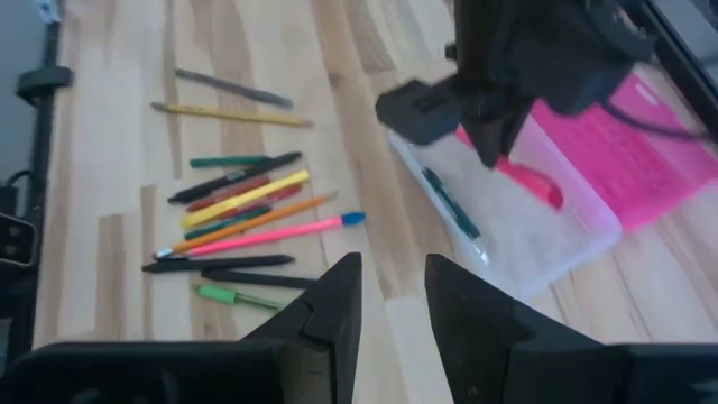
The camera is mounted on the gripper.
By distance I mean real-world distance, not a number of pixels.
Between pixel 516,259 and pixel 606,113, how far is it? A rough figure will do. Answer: About 21 cm.
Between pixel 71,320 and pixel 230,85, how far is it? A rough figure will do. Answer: About 29 cm.
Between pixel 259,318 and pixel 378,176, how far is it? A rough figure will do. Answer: About 18 cm.
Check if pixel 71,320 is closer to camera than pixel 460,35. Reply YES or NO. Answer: NO.
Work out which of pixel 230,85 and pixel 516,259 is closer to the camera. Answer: Pixel 516,259.
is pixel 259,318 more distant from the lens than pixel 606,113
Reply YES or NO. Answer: NO.
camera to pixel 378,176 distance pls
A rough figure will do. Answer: About 39 cm.
